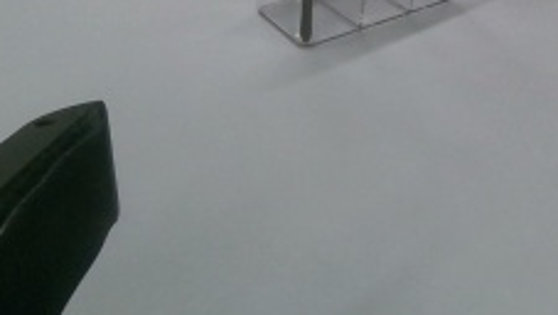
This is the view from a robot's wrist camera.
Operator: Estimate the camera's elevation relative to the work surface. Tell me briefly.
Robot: It's 0.171 meters up.
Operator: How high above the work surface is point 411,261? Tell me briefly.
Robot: It's 0.000 meters up.
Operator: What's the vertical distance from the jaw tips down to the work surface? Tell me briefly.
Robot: I'd estimate 0.098 meters.
